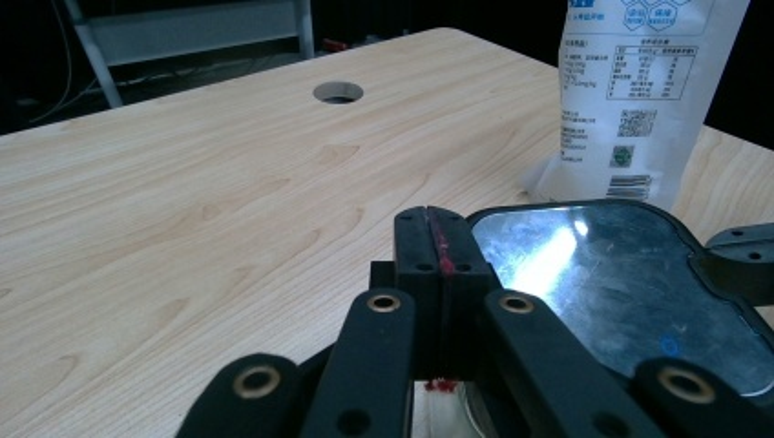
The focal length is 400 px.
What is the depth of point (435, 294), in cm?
8.0
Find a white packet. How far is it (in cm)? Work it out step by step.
Position in the image: (647, 48)
Opposite edges: (561, 82), (705, 116)
Span in pixels = sqrt((705 - 561)^2 + (116 - 82)^2) = 148 px
True span: about 7.8 cm
Distance = focal length * true span / span in pixels = 400 * 7.8 / 148 = 21.1 cm
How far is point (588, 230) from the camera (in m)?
0.112
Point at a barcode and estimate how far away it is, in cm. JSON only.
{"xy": [630, 187], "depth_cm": 23.1}
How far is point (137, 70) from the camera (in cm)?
139.7
